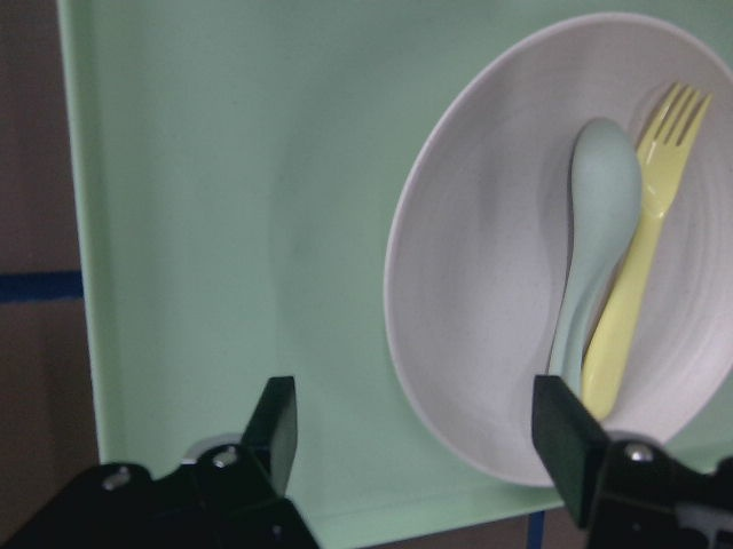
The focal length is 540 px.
Is the light-green tray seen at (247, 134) beyond where the jaws end up after a 2.8 centimetres advance along their pointing direction?
yes
Is the fork beyond where the jaws end up after a 19 centimetres advance along their pointing direction?
no
Is the plate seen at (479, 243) beyond where the jaws end up after a 13 centimetres advance along their pointing direction?
no
how do i move the hand so it points straight at the light-green tray, left/right and up/down
I need it in centimeters.
5.7 centimetres left and 7.9 centimetres up, then it's aligned.
Report the plate's offset above or below the gripper's aim line in the end effector's frame. I need it in centimeters.
About 3.6 centimetres up.
To line the tool tip up with the fork, do you move up or down in the image?
In the picture, up.
How big is the sideways gap from the hand to the plate, and which way, in centimeters?
3.1 centimetres right to line up with the plate.
